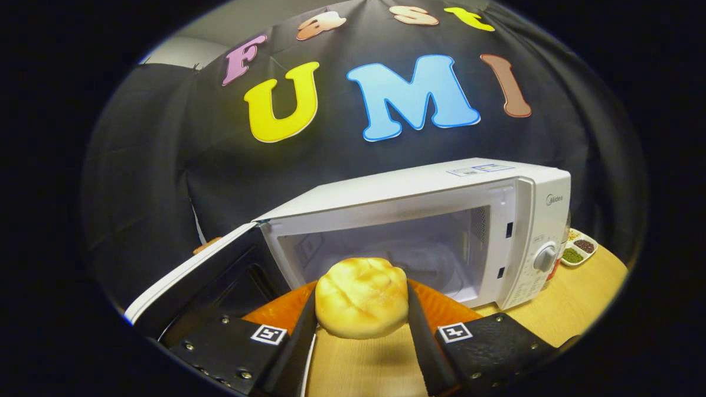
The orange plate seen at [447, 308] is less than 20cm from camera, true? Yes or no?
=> Yes
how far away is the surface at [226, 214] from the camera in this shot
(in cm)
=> 67.4cm
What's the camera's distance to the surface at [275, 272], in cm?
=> 21.2cm
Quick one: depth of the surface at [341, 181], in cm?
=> 53.0cm
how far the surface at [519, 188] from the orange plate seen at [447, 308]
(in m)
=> 0.174m
